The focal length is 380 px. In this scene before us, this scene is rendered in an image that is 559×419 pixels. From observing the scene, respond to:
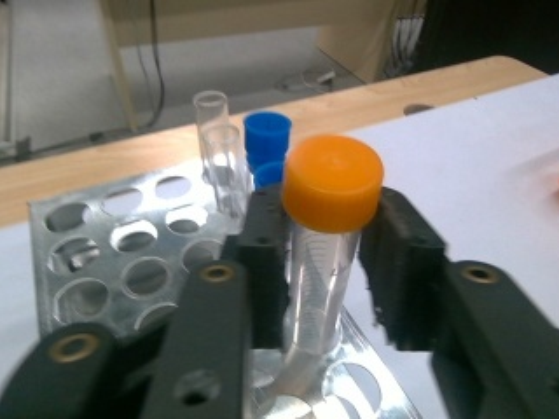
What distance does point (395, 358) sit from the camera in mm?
202

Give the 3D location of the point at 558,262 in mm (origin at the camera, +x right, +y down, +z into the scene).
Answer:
(193, 37, 258)

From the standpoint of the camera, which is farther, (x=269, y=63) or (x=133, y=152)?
(x=269, y=63)

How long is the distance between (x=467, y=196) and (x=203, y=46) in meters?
2.189

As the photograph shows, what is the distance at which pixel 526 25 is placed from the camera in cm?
112.3

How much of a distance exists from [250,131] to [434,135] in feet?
0.950

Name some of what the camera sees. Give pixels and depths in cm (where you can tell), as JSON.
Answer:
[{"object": "orange-capped clear tube", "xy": [331, 180]}, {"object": "metal rack", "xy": [114, 254], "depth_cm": 15.2}]

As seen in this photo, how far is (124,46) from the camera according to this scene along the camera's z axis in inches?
51.99

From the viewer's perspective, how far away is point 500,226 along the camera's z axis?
0.920 ft

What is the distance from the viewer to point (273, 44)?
2.249m

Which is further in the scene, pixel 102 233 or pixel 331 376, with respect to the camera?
pixel 102 233

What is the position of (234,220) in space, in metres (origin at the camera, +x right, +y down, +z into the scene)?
(-0.020, 0.005, 0.168)

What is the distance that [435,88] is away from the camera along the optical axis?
479 millimetres

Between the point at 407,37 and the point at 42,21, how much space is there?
2.208 metres

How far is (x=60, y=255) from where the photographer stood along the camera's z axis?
15.1 cm

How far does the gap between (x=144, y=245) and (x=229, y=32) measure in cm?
147.9

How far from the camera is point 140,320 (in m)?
0.131

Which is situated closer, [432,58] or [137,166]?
[137,166]
